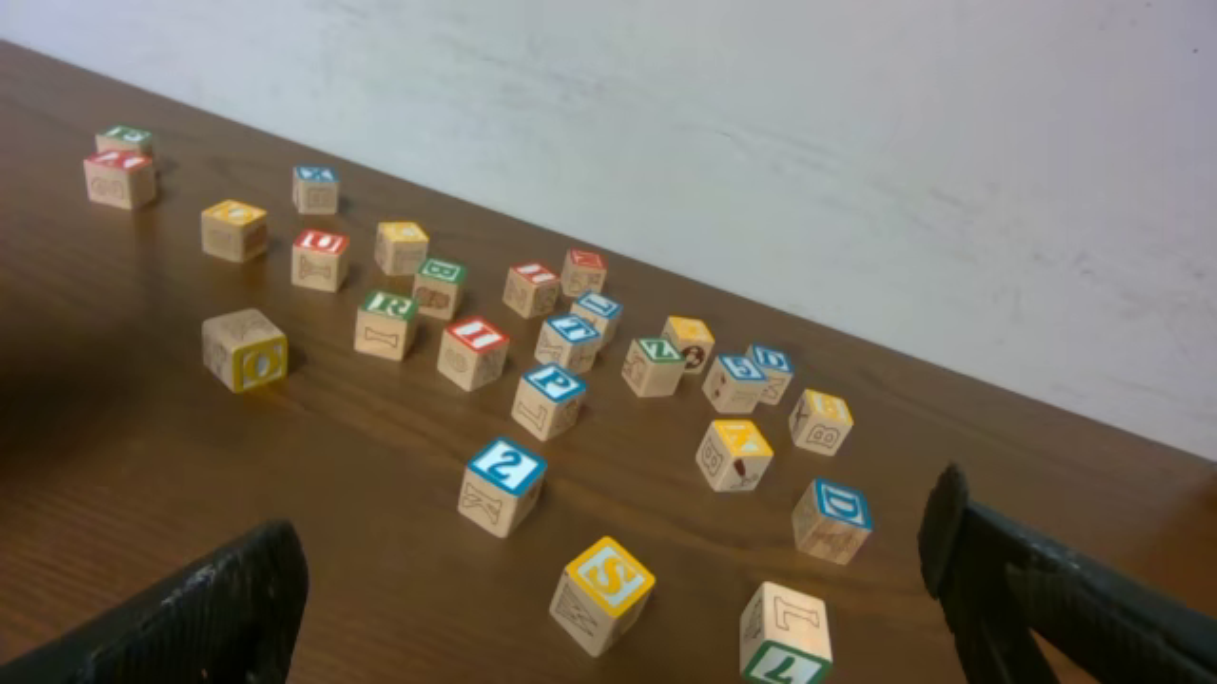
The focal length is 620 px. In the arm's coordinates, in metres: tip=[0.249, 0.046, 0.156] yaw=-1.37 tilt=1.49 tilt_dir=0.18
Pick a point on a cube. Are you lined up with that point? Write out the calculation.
Cube: pixel (504, 472)
Going straight down, the gripper lands: below the picture
Offset right in the picture ≈ -0.013 m
Offset up in the picture ≈ 0.156 m
Picture right, in the arm's axes = (cos(yaw), sin(yaw)) = (cos(-1.37), sin(-1.37)) = (0.199, -0.980)
Picture up, in the arm's axes = (-sin(yaw), cos(yaw)) = (0.980, 0.199)
Move = offset right × picture right + offset up × picture up = -0.013 × (0.199, -0.980) + 0.156 × (0.980, 0.199) = (0.150, 0.044) m
Target = tip + move = (0.249, 0.046) + (0.150, 0.044) = (0.399, 0.090) m
Length of the move = √(0.150² + 0.044²) = 0.156 m
Lined up (within 0.02 m)? 0.156 ≥ 0.02, so no
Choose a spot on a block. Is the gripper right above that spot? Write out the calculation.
Block: pixel (605, 582)
Going straight down, the gripper lands: below the picture
Offset right in the picture ≈ 0.037 m
Offset up in the picture ≈ 0.106 m
Picture right, in the arm's axes = (cos(yaw), sin(yaw)) = (cos(-1.37), sin(-1.37)) = (0.199, -0.980)
Picture up, in the arm's axes = (-sin(yaw), cos(yaw)) = (0.980, 0.199)
Move = offset right × picture right + offset up × picture up = 0.037 × (0.199, -0.980) + 0.106 × (0.980, 0.199) = (0.111, -0.015) m
Target = tip + move = (0.249, 0.046) + (0.111, -0.015) = (0.360, 0.031) m
Length of the move = √(0.111² + (-0.015)²) = 0.112 m
Lined up (within 0.02 m)? 0.112 ≥ 0.02, so no
